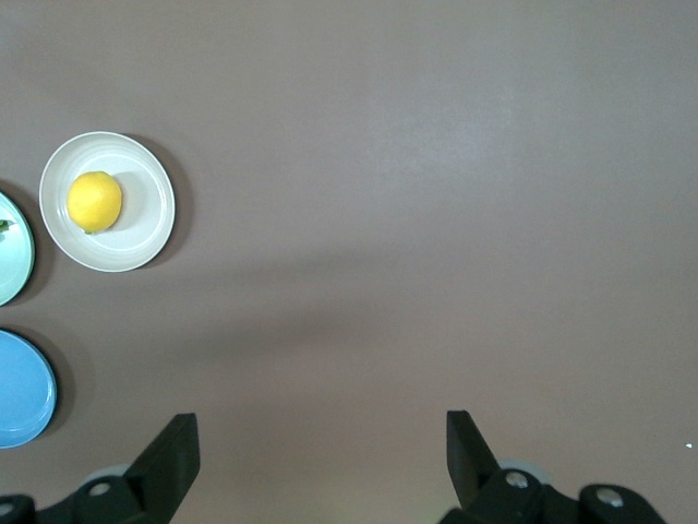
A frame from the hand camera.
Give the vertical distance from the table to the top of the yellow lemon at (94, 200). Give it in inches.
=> 2.6 inches
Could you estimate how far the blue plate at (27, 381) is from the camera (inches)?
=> 25.9 inches
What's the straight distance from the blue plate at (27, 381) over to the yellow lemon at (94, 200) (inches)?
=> 13.2 inches
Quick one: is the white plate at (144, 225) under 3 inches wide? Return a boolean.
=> false
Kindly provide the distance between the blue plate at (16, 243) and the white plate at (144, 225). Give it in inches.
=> 8.0 inches
